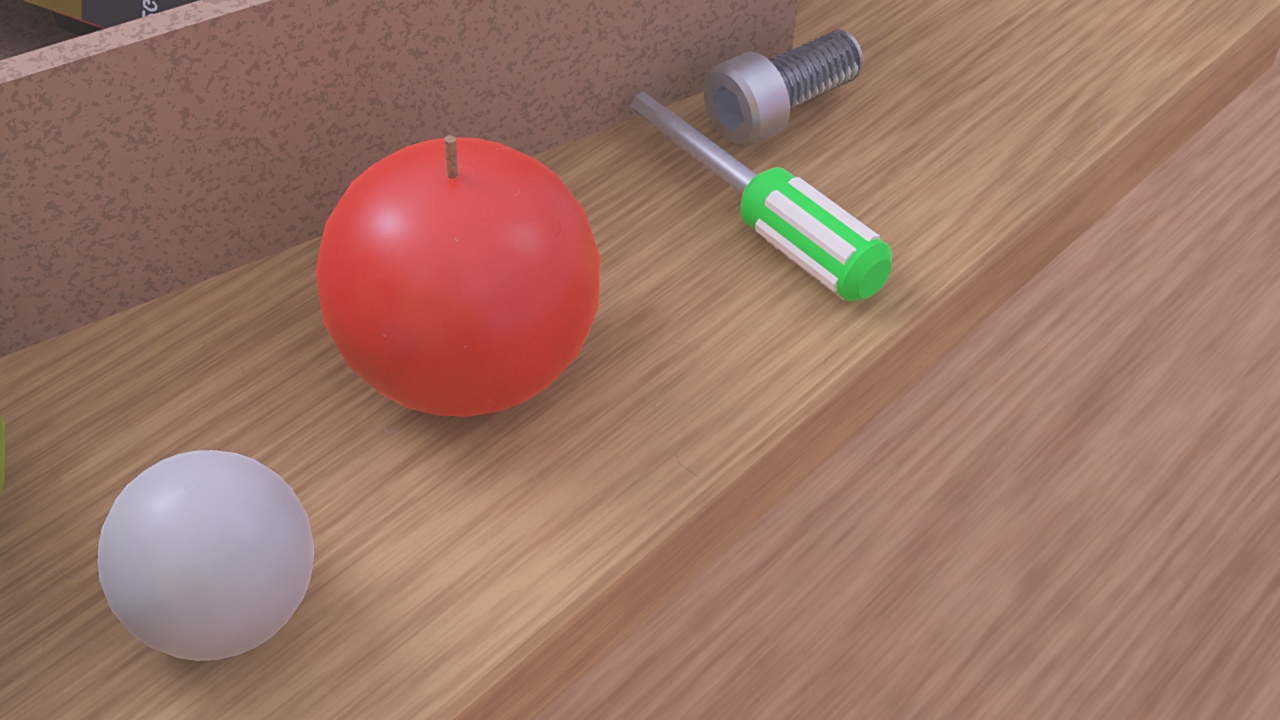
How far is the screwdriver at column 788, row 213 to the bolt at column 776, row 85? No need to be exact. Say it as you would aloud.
fifty-one millimetres
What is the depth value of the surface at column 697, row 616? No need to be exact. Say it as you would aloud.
one thousand one hundred nine millimetres
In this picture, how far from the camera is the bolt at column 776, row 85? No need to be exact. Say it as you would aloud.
four hundred forty-eight millimetres
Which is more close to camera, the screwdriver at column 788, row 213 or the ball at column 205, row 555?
the ball
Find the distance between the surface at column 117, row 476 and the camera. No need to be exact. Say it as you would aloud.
three hundred sixty-nine millimetres
